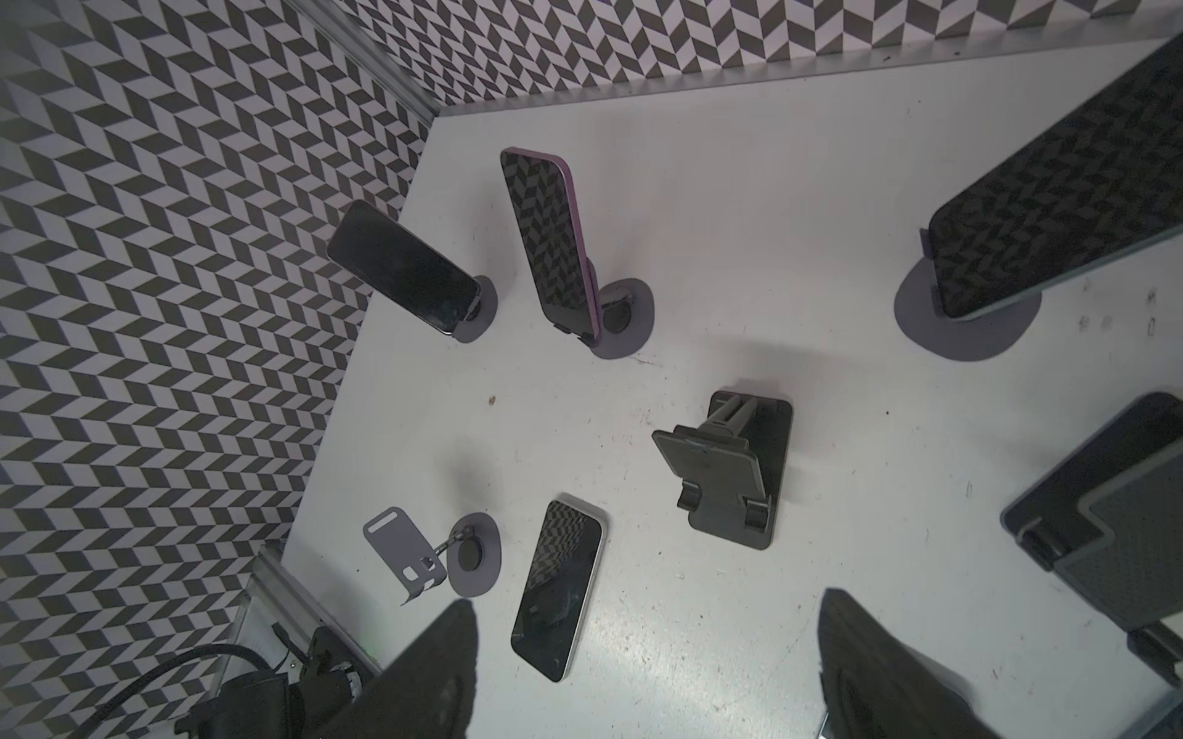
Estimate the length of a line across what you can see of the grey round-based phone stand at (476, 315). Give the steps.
Actual size: about 8.5 cm
Endpoints: (466, 343), (490, 280)
Apparent size = sqrt((490 - 466)^2 + (343 - 280)^2) = 67 px
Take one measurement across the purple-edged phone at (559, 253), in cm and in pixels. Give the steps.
Actual size: about 15.4 cm
Endpoints: (531, 151), (584, 342)
Apparent size = sqrt((584 - 531)^2 + (342 - 151)^2) = 198 px
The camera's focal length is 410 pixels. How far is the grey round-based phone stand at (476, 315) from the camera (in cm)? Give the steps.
Depth = focal length * actual size / apparent size = 410 * 8.5 / 67 = 52.0 cm
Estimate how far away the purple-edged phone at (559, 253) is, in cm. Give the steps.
Depth = focal length * actual size / apparent size = 410 * 15.4 / 198 = 31.9 cm
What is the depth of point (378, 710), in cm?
6.3
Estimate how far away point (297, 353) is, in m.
0.65
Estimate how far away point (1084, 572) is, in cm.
19.9
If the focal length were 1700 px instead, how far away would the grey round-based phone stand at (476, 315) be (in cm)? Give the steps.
Depth = focal length * actual size / apparent size = 1700 * 8.5 / 67 = 215.7 cm
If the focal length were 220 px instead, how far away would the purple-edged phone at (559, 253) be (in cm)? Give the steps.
Depth = focal length * actual size / apparent size = 220 * 15.4 / 198 = 17.1 cm
